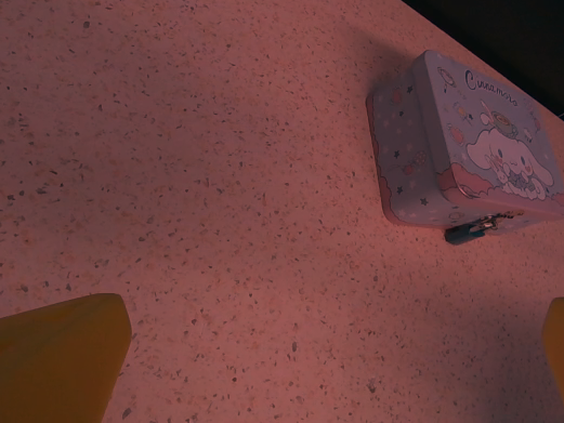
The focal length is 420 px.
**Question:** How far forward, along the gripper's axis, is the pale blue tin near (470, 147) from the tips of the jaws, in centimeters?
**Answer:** 22.5 cm

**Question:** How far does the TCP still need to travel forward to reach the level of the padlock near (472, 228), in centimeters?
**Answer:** 23.1 cm

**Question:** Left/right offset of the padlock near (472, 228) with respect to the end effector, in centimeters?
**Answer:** right: 11.8 cm

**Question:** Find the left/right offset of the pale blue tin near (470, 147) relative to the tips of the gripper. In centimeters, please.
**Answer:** right: 10.2 cm

